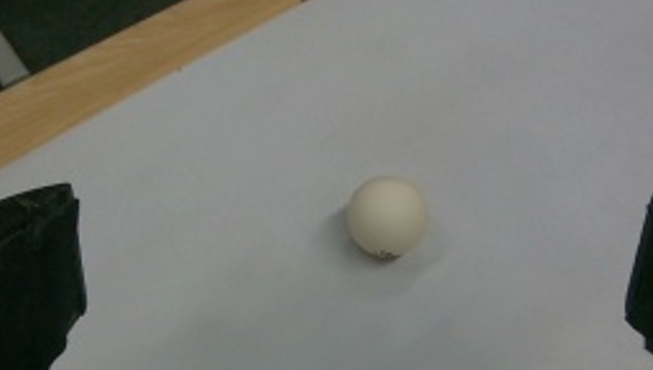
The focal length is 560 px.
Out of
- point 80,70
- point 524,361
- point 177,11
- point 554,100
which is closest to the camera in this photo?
point 524,361

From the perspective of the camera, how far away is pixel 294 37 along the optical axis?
0.40 m

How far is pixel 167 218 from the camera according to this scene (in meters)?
0.30

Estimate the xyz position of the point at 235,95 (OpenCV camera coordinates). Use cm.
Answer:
(-6.0, -5.9, 36.3)

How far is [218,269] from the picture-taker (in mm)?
284

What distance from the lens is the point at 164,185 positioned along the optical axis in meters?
0.32

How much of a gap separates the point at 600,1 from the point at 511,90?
12.4 cm

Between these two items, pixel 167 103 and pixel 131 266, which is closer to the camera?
pixel 131 266

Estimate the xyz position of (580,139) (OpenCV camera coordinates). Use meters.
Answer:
(0.149, -0.027, 0.331)

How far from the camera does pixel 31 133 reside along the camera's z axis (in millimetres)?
380

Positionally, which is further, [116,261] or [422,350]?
[116,261]

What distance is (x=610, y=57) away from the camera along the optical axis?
37.5cm

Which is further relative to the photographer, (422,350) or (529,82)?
(529,82)

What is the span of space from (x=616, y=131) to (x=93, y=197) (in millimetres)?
310

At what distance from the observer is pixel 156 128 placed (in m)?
0.35

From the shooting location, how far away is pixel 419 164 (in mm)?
323

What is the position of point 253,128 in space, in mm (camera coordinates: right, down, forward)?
(-46, -35, 344)

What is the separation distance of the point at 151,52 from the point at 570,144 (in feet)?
1.00

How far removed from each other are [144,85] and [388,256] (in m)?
0.24

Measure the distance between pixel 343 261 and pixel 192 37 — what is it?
24.7 centimetres

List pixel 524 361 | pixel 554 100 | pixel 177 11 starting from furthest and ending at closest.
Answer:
1. pixel 177 11
2. pixel 554 100
3. pixel 524 361

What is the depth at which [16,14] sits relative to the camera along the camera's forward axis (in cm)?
154.9

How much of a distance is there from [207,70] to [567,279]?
0.849ft
